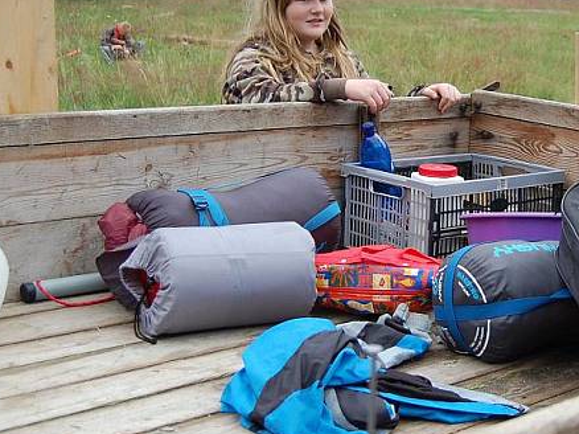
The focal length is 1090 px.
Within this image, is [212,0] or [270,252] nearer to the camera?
[270,252]

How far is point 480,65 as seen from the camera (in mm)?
15893

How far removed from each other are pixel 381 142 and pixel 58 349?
4.98 ft

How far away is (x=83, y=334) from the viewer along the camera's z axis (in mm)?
3152

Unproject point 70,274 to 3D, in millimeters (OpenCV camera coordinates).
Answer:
(-696, 184, 3528)

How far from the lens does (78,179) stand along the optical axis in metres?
3.47

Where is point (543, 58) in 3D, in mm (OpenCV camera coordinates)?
(4476, -2784, 18841)

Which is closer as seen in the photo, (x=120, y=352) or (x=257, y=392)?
(x=257, y=392)

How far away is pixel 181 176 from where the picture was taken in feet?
12.1

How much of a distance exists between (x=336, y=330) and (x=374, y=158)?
1370mm

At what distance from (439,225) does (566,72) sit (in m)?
14.4

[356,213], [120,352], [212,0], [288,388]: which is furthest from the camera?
[212,0]

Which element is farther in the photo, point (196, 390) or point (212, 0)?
point (212, 0)

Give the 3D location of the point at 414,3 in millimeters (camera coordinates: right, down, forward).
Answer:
(4930, -8435, 42608)

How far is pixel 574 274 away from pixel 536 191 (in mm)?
1200

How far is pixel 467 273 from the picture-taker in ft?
9.81

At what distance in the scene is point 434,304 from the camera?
10.3ft

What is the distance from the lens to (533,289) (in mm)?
2930

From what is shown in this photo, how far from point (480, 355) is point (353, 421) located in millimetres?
636

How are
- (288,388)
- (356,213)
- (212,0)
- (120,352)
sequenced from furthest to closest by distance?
(212,0)
(356,213)
(120,352)
(288,388)

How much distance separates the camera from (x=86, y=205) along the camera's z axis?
3502 millimetres

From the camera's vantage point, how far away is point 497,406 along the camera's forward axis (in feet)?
8.35

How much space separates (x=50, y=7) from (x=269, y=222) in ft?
3.38
